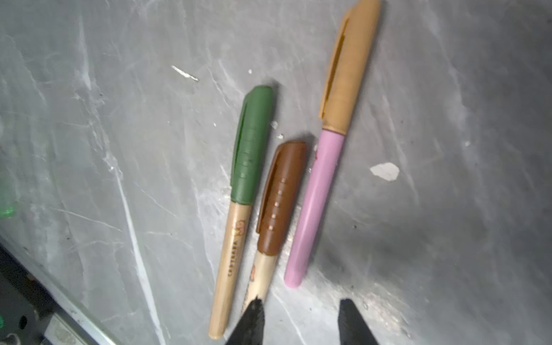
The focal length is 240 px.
Q: Check whether the distance from the camera to the point at 266,170 is below 80 mm.
A. No B. Yes
A: A.
Q: Check whether the distance from the camera to the point at 344,170 is below 51 mm.
A. Yes B. No
A: B.
Q: Check whether the distance from the camera to the point at 369,134 is below 300 mm.
A. No B. Yes
A: B.
Q: Check whether the distance from the camera to the point at 437,163 is below 200 mm.
A. No B. Yes
A: B.
Q: Check whether the distance from the camera to the point at 331,342 is below 66 mm.
A. No B. Yes
A: A.
Q: Check whether the distance from the camera to the point at 232,29 is below 70 mm.
A. No B. Yes
A: A.
Q: What is the depth value of the point at 165,108?
A. 244 mm B. 96 mm C. 153 mm D. 60 mm
A: C.
